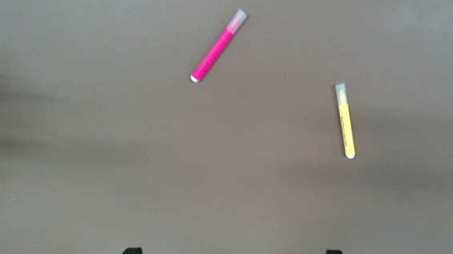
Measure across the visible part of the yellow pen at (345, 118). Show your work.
True size ≈ 13.2 cm
Edge pixels: (340, 84), (351, 158)
Size in pixels = √((351 - 340)² + (158 - 84)²) = 75 px
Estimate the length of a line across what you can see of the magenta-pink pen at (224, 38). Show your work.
True size ≈ 13.3 cm
Edge pixels: (193, 81), (243, 12)
Size in pixels = √((243 - 193)² + (81 - 12)²) = 85 px
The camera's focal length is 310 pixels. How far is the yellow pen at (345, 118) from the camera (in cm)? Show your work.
Distance from the camera = focal length · true size / size in pixels = 310 · 13.2 / 75 = 54.6 cm
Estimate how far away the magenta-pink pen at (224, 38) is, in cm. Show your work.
Distance from the camera = focal length · true size / size in pixels = 310 · 13.3 / 85 = 48.5 cm
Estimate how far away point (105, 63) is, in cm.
50.6
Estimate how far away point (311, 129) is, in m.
0.54
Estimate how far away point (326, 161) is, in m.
0.56
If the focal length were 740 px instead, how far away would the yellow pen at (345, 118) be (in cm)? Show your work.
Distance from the camera = focal length · true size / size in pixels = 740 · 13.2 / 75 = 130.2 cm
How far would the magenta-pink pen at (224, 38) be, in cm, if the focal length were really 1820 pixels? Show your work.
Distance from the camera = focal length · true size / size in pixels = 1820 · 13.3 / 85 = 284.8 cm
